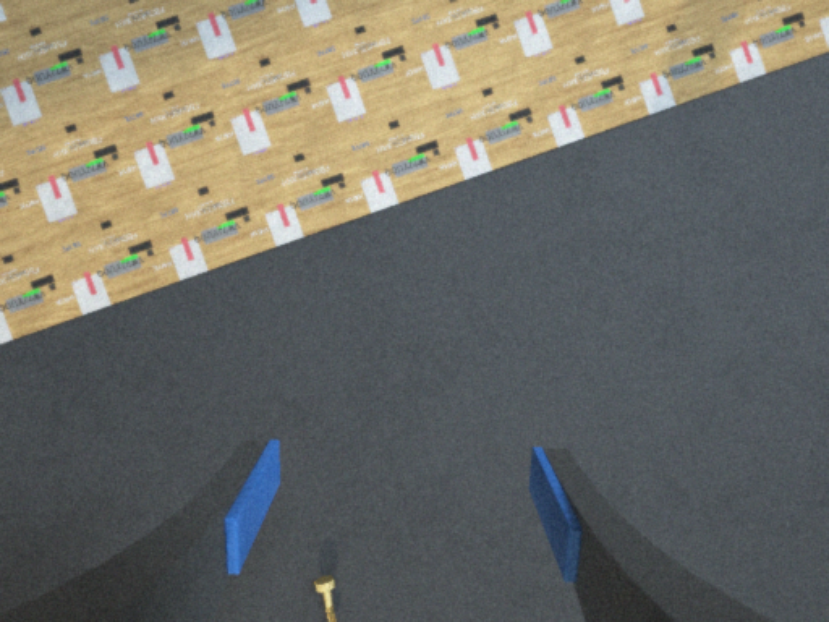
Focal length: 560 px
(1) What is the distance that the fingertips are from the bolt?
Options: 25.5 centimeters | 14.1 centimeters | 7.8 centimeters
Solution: 25.5 centimeters
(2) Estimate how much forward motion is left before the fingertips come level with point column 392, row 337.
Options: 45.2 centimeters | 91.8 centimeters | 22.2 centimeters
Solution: 22.2 centimeters
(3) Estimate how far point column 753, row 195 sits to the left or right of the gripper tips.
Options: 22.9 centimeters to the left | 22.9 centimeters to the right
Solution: 22.9 centimeters to the right
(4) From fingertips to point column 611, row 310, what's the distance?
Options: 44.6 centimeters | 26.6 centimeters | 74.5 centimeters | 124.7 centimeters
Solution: 26.6 centimeters
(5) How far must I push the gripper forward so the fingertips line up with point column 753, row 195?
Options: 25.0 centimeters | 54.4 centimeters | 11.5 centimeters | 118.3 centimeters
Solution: 25.0 centimeters
